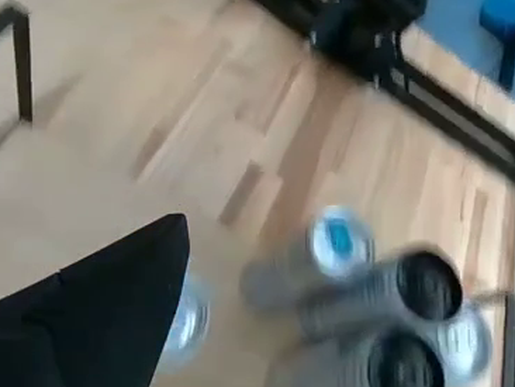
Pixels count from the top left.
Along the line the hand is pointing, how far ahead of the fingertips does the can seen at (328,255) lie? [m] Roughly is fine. roughly 0.16 m
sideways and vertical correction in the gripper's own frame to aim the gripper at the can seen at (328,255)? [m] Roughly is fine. left: 0.01 m, down: 0.11 m
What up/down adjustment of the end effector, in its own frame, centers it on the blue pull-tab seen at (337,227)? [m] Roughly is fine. down: 0.10 m
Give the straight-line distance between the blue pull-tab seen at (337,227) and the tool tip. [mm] roughly 204 mm
